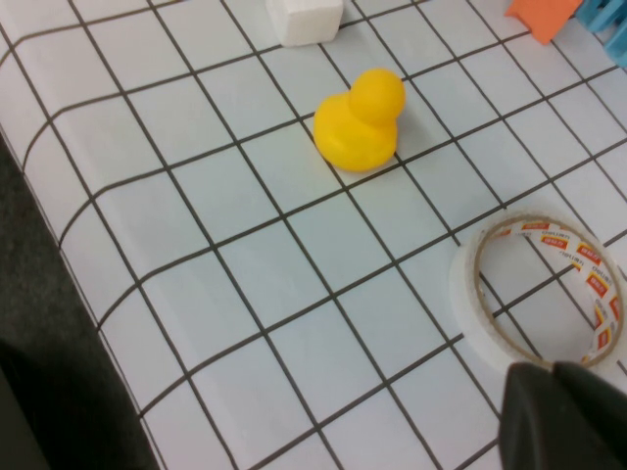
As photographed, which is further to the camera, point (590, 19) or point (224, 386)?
point (590, 19)

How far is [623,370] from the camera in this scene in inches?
12.66

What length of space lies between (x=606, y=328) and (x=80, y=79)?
305 mm

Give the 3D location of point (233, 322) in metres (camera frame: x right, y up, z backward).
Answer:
(-0.034, -0.038, -0.276)

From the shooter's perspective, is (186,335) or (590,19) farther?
(590,19)

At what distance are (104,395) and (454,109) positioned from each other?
89.3 centimetres

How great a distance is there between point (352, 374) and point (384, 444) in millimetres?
34

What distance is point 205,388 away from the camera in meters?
0.261

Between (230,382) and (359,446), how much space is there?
0.065m

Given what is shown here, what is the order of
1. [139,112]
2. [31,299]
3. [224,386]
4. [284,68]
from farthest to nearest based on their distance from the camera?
[31,299] → [284,68] → [139,112] → [224,386]

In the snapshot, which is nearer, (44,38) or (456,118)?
(44,38)

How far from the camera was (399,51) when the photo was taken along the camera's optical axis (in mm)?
379

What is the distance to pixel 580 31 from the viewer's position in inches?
17.12

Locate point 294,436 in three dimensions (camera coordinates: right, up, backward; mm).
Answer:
(-5, -86, -262)

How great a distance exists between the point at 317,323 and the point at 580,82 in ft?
0.871

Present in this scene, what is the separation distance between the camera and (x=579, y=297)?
0.331m

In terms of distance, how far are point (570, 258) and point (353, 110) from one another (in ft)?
0.492

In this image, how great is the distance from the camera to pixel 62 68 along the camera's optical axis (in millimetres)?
309

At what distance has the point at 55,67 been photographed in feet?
1.011

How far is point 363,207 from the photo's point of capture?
32.1 cm

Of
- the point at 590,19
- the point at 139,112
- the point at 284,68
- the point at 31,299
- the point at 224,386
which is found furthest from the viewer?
the point at 31,299

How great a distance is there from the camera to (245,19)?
0.354 metres

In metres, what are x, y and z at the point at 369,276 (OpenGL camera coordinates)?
(0.033, -0.018, -0.304)
